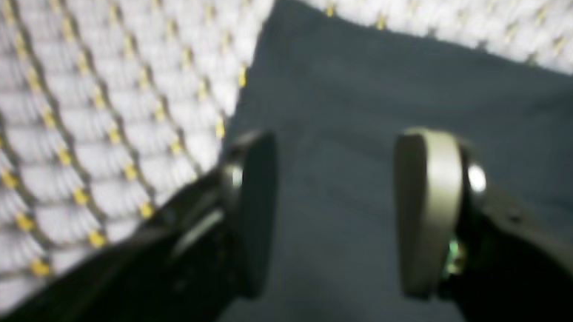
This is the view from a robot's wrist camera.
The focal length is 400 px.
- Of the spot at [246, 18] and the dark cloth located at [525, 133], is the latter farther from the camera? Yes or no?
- no
